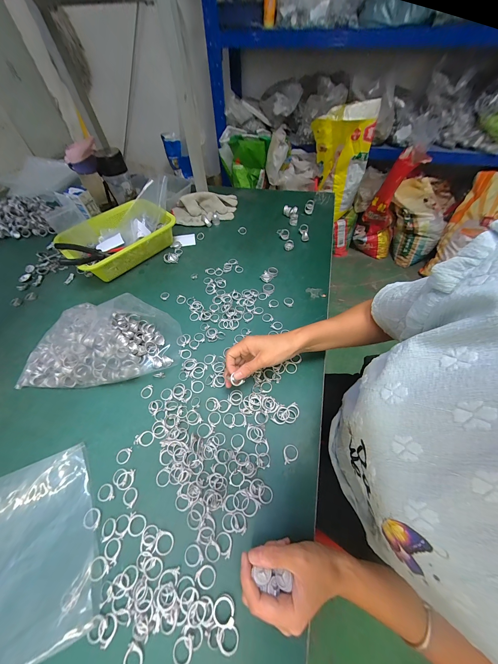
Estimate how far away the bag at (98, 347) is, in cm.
45.1
